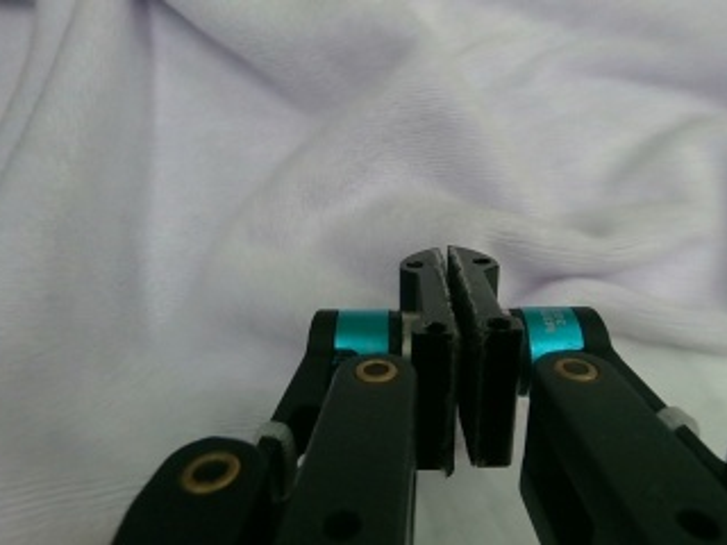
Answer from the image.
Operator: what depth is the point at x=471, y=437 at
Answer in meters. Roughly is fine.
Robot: Depth: 0.08 m.
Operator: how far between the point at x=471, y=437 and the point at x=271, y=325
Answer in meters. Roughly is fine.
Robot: 0.07 m or so.
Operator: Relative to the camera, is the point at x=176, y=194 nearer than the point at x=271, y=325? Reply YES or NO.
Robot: NO
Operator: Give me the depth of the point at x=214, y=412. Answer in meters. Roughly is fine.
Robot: It's 0.13 m away.
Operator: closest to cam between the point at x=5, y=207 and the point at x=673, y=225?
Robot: The point at x=673, y=225 is closer to the camera.
